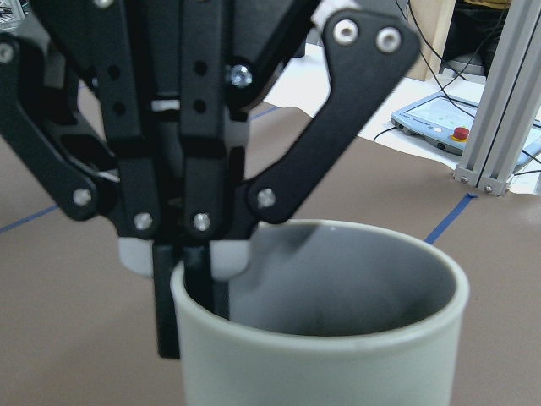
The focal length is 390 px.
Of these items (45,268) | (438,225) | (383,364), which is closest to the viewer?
(383,364)

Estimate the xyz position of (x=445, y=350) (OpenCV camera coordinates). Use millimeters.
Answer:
(45, 39, 101)

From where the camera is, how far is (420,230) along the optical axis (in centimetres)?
48.0

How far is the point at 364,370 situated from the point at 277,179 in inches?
2.02

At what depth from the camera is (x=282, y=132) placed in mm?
689

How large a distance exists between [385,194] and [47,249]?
17.06 inches

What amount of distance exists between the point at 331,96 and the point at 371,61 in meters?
0.01

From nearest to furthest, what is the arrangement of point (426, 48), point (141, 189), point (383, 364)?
point (383, 364), point (141, 189), point (426, 48)

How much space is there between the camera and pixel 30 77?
11.5 centimetres

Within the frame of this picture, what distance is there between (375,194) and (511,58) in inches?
8.75

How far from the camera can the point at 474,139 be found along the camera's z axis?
1.681ft

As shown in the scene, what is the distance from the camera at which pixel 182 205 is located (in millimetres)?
121

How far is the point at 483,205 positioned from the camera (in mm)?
515

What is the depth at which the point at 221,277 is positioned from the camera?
12.0 centimetres

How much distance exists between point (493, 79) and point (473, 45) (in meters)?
1.13

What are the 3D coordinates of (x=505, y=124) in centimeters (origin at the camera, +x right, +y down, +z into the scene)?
(28.7, -9.4, 47.9)

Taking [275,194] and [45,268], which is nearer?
[275,194]

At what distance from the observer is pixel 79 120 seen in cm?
13.0

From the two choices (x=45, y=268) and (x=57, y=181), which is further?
(x=45, y=268)

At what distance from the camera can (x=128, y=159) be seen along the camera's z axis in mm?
113

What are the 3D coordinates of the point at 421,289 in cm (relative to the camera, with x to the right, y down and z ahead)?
(5.3, 3.1, 13.7)

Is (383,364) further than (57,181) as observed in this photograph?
No

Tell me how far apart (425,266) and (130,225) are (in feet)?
0.33
